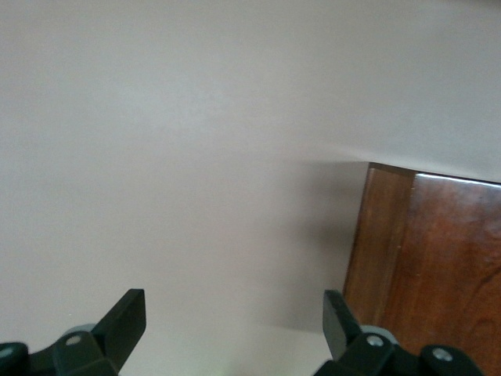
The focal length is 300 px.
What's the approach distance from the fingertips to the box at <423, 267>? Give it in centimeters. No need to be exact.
about 28 centimeters

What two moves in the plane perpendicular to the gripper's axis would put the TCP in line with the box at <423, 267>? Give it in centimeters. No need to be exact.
right 26 centimeters, down 8 centimeters

